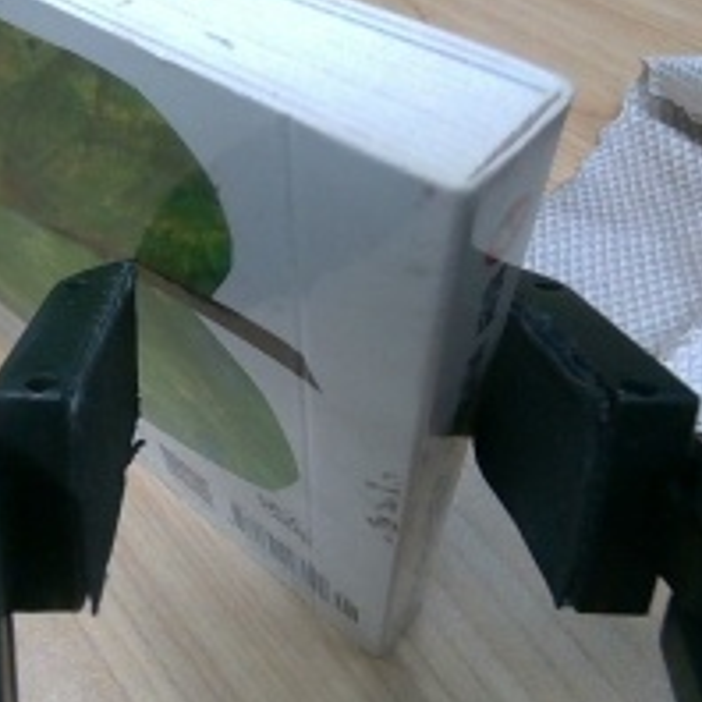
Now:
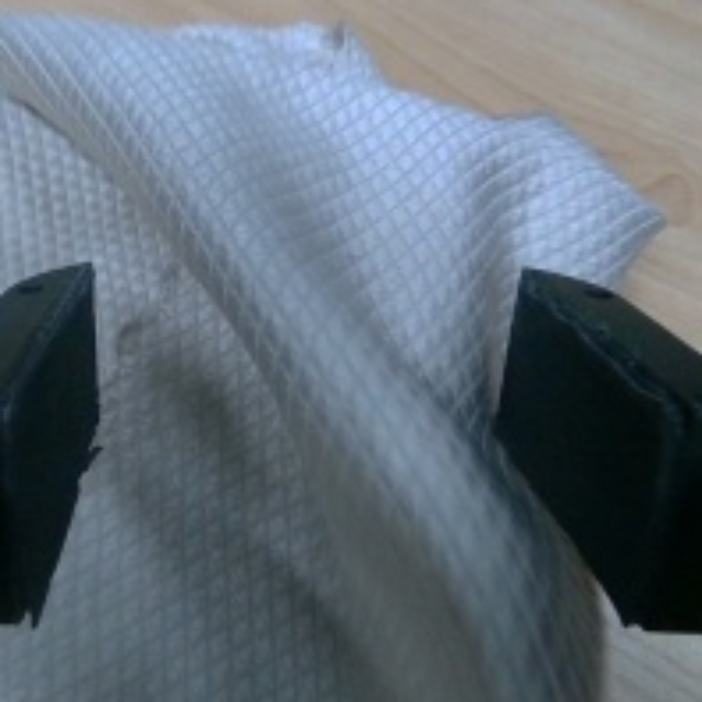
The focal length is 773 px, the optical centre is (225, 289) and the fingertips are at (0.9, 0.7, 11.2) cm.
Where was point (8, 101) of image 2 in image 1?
[648, 118]
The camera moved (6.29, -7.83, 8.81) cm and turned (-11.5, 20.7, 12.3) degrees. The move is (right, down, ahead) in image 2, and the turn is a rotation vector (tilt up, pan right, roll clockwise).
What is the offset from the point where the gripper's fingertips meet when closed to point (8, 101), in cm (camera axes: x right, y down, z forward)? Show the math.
Match in image 1: (648, 118)
Lens distortion: small
With the camera's turn undone = (648, 118) rotated by (11.5, -20.7, -12.3) degrees = (293, -81)
Parallax in x = 293 - 8 = 285 px
Pixels from centre = 293 - 225 = 68 px
Depth = (focal length * move right - pixels from centre * move ahead) / parallax = (773 * 6.29 - 68 * 8.81) / 285 = (4862.17 - 599.08) / 285 = 4263.09 / 285 = 15.0 cm
Right of the camera = (x - centre x) * depth / focal length = (8 - 225) * 15.0 / 773 = -4.2 cm
Down from the camera = (y - centre y) * depth / focal length = (101 - 289) * 15.0 / 773 = -3.6 cm
Offset = (right, down, depth) - fingertips = (-4.2, -3.6, 15.0) - (0.9, 0.7, 11.2) = (-5.1, -4.3, 3.8) cm
Would closing now pinch that exact spot? no
